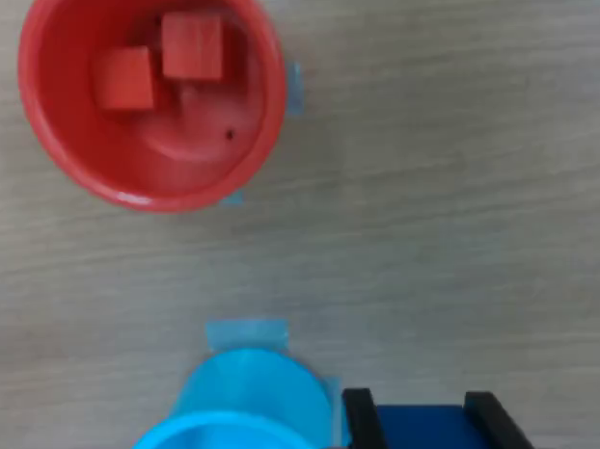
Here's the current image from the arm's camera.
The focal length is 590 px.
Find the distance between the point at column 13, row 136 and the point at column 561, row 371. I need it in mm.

302 mm

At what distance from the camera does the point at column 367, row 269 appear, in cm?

30.0 cm

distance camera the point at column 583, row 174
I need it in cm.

27.9 cm

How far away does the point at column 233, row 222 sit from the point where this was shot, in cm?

29.8 cm

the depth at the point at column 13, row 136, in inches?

11.6 in

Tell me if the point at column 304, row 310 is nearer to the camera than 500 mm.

yes

